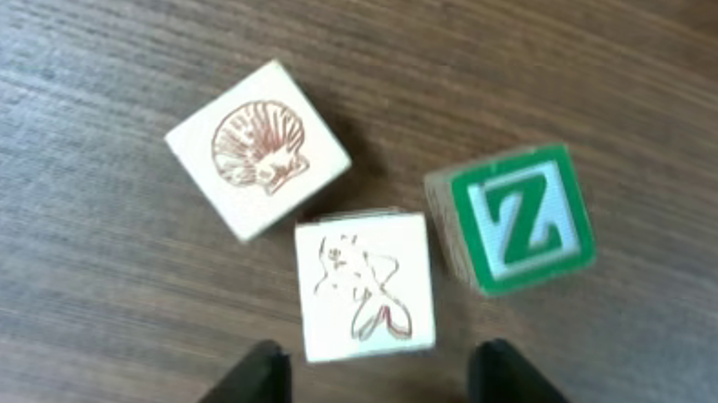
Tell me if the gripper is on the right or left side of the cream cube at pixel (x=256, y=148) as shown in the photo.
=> right
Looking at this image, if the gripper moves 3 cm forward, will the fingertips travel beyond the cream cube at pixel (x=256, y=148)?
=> no
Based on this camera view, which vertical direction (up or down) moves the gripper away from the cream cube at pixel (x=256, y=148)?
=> down
